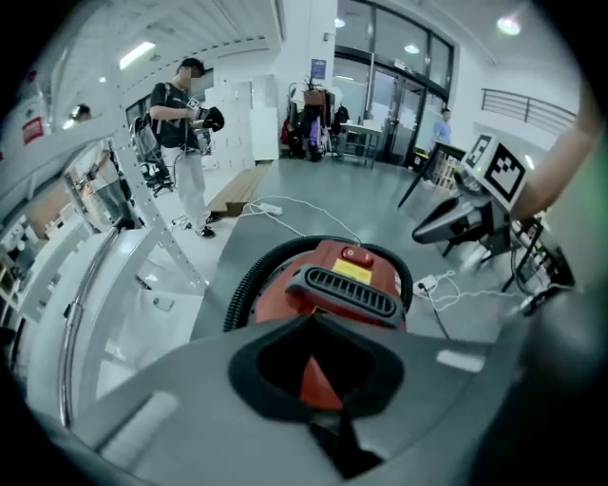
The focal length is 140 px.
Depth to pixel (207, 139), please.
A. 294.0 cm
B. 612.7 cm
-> A.
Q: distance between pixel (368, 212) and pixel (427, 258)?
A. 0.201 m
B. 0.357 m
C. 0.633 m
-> C.
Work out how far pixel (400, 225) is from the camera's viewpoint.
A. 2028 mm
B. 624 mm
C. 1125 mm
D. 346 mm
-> C.
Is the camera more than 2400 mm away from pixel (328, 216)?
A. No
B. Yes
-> A.
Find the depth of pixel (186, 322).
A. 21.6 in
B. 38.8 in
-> A.
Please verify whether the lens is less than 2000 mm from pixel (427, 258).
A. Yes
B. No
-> A.
